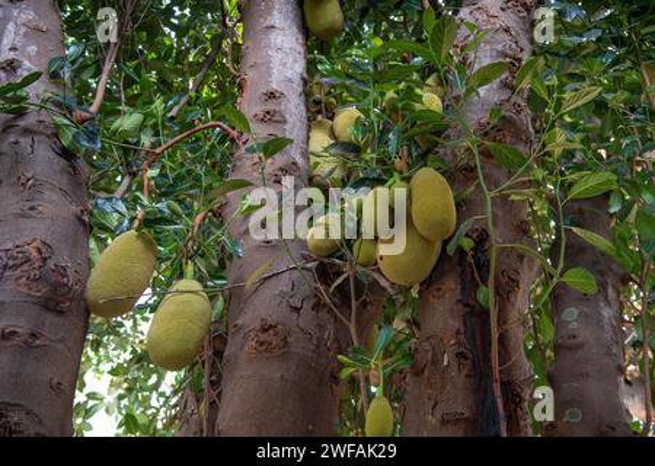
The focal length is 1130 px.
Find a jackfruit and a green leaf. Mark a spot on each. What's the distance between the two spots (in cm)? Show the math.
Jackfruit: pixel (179, 326), depth ~ 352.6 cm
Green leaf: pixel (593, 185), depth ~ 343.1 cm
Offset across the image ~ 134.2 cm
Depth offset = 352.6 - 343.1 = 9.5 cm
Distance = sqrt(offset across the image**2 + depth offset**2) = sqrt(134.2**2 + 9.5**2) = 134.5 cm
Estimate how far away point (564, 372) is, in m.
4.377
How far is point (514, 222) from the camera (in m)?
3.518
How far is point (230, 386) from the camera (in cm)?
344.7
